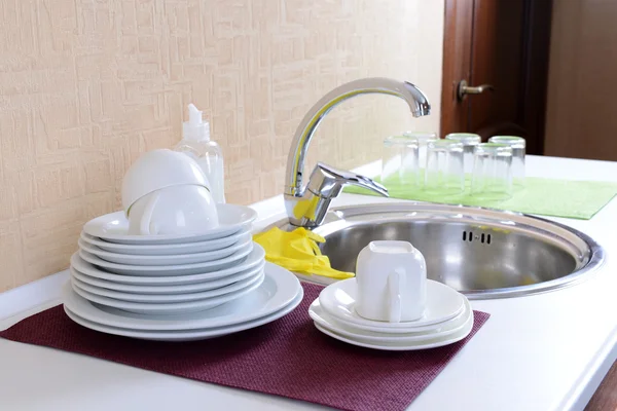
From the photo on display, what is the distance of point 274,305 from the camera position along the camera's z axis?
3.10ft

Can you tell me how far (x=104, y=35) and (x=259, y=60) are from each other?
16.8 inches

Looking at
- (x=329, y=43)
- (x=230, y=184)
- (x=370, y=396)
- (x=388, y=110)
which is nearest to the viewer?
(x=370, y=396)

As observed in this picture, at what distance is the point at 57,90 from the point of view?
108cm

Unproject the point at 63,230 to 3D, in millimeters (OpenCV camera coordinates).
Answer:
(-354, 36, 1132)

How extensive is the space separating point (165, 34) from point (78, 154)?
0.87 feet

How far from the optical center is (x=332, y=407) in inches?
30.4

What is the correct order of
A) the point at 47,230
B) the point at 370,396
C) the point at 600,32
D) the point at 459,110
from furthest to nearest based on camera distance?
the point at 600,32 → the point at 459,110 → the point at 47,230 → the point at 370,396

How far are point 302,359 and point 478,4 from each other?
2.51 m

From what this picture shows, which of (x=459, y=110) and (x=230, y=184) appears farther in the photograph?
(x=459, y=110)

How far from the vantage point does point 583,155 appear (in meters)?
4.02

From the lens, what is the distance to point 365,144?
6.68ft

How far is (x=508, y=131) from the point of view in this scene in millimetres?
3830

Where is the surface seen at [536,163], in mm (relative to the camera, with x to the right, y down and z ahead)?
(616, -113, 2123)

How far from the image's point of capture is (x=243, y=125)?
150 centimetres

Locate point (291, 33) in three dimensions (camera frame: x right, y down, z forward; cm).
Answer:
(-4, -36, 163)

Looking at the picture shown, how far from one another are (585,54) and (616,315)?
10.5 ft

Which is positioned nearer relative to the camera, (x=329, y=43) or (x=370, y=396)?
(x=370, y=396)

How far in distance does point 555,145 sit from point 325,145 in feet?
8.55

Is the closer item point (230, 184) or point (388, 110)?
point (230, 184)

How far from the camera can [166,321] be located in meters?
0.89

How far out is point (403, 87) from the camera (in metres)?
1.29

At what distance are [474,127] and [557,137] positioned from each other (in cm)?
108
